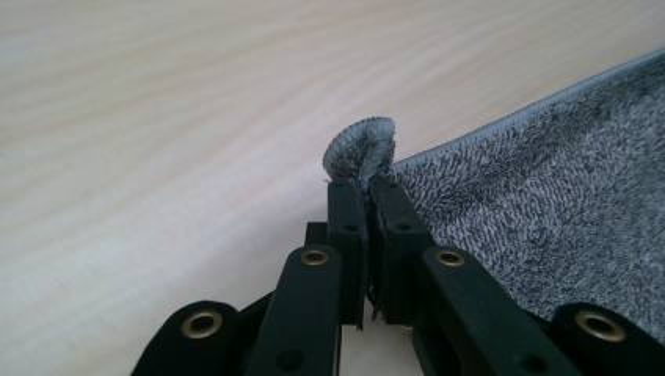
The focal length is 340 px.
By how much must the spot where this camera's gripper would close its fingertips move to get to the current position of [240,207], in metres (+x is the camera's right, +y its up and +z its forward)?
(-0.054, -0.002, 0.051)

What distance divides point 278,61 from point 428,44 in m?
0.116

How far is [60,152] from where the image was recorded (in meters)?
0.165

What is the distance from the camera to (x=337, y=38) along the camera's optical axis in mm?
242

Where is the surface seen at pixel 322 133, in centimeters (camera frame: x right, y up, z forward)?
(-0.6, 3.1, 19.5)

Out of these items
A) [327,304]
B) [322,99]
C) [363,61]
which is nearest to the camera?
[327,304]

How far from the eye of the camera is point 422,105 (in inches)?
8.64

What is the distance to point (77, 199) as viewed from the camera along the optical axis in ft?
0.508

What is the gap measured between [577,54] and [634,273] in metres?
0.194

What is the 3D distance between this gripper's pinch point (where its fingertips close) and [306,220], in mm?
58

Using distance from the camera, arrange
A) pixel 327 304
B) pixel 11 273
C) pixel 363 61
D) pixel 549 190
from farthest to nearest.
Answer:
pixel 363 61, pixel 549 190, pixel 11 273, pixel 327 304

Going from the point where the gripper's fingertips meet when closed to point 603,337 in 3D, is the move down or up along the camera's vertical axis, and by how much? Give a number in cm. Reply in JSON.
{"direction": "down", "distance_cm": 1.7}

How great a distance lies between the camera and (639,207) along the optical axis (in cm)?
19.2

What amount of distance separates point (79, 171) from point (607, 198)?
278 mm

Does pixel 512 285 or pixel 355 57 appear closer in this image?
pixel 512 285

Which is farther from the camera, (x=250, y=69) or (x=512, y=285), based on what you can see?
(x=250, y=69)

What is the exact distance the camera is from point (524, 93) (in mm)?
242

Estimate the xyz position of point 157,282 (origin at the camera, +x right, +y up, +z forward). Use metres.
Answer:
(-0.073, -0.040, 0.142)

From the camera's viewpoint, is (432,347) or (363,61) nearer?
(432,347)

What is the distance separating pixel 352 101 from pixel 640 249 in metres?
0.177

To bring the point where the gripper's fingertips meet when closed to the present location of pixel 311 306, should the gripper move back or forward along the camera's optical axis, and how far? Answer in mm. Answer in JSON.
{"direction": "back", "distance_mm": 54}

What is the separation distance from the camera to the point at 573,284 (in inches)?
6.45

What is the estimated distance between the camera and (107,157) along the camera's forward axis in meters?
0.168

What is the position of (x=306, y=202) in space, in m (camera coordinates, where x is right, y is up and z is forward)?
(-0.013, -0.007, 0.171)

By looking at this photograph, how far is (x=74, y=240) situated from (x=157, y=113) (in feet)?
0.252

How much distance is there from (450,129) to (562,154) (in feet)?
0.201

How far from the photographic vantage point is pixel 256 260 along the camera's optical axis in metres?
0.153
